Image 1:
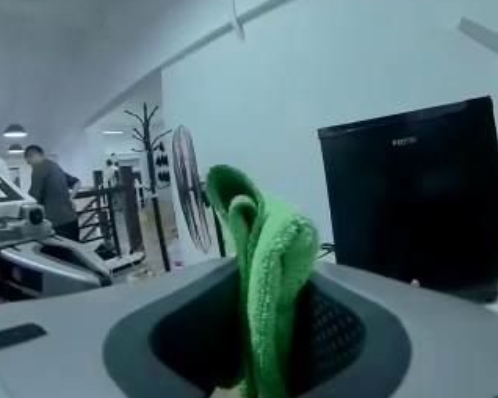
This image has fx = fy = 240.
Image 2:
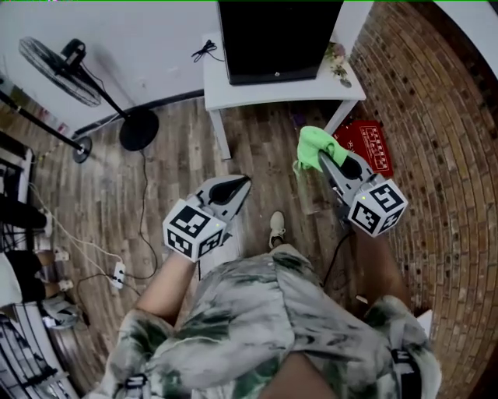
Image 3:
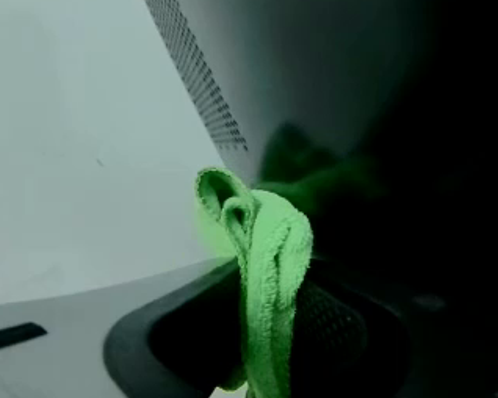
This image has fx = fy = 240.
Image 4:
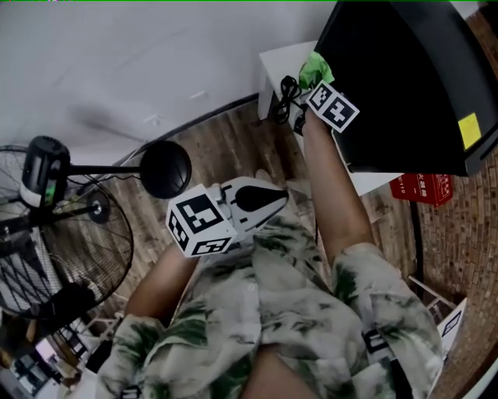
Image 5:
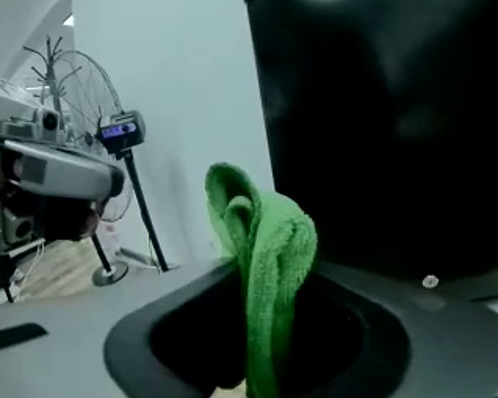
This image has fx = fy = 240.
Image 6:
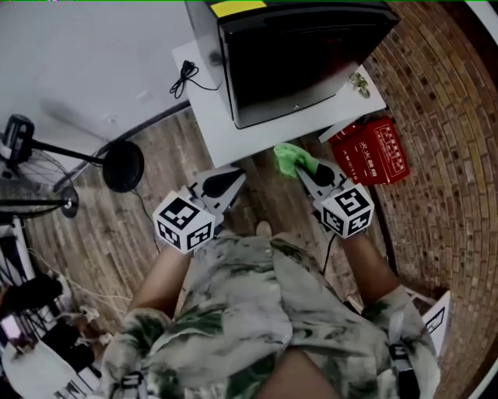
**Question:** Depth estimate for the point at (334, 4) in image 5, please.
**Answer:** 18.3 cm.

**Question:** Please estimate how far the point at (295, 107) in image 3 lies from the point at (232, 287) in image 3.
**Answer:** 7.7 cm.

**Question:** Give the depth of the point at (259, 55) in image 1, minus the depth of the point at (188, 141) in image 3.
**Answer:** 91.9 cm.

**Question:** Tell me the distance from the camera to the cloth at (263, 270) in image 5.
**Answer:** 8.9 cm.

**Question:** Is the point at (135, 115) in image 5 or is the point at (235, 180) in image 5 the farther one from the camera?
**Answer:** The point at (135, 115) in image 5.

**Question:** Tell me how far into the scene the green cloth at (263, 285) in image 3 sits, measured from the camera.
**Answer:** 9.5 cm.

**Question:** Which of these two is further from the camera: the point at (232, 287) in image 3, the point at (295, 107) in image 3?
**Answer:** The point at (232, 287) in image 3.

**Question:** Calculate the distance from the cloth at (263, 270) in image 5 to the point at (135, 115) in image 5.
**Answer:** 108.2 cm.

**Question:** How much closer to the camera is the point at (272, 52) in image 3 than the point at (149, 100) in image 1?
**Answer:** 235.4 cm.

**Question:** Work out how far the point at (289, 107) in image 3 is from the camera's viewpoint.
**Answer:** 6.9 cm.

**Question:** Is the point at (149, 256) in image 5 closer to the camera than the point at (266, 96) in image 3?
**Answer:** No.

